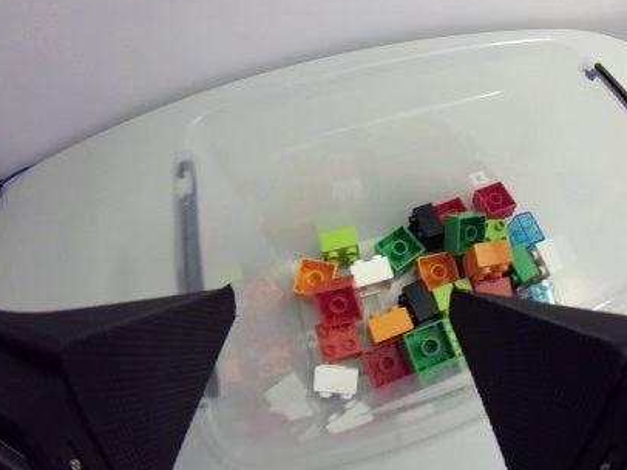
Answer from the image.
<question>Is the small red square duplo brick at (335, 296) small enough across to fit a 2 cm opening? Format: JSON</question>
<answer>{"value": false}</answer>
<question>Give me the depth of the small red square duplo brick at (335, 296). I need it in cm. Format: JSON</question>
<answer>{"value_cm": 26.2}</answer>
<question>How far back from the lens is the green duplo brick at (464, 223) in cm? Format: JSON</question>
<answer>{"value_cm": 28.3}</answer>
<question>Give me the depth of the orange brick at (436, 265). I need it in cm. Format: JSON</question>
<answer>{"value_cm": 27.9}</answer>
